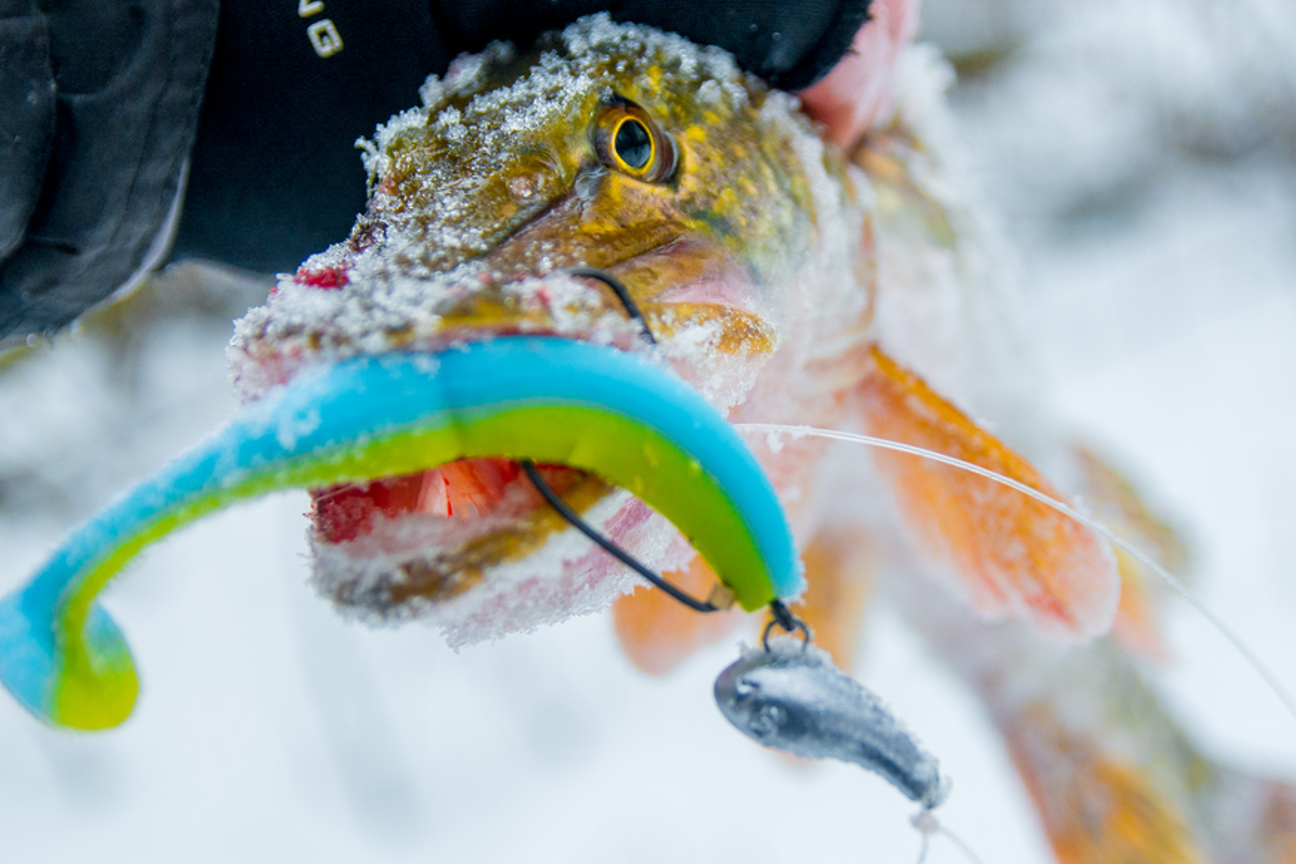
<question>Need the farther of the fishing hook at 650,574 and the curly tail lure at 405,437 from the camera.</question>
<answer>The more distant is the fishing hook.</answer>
